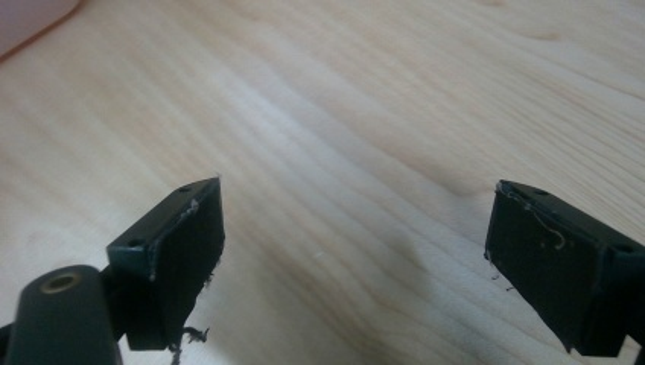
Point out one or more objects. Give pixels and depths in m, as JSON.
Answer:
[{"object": "box", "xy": [31, 20], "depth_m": 0.149}]

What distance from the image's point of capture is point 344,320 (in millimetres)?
115

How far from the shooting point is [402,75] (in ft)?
0.507

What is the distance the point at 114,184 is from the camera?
0.416 ft

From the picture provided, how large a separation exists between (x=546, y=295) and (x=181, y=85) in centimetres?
14.9

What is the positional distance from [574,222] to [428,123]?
0.277ft

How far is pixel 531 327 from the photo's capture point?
119 mm

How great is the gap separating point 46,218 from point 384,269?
0.413ft

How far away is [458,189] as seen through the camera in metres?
0.136

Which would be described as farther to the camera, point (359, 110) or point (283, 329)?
point (359, 110)

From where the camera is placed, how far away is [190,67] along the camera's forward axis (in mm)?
148

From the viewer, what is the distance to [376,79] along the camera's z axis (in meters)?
0.152

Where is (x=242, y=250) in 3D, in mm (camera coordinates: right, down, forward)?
(-29, 25, 121)

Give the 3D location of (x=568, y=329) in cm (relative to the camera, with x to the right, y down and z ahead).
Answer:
(5.2, 3.1, 6.9)

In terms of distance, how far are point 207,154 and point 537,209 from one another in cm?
11.4

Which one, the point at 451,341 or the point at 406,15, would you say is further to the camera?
the point at 406,15

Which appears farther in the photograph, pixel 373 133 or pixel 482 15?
pixel 482 15

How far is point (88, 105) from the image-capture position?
0.138m
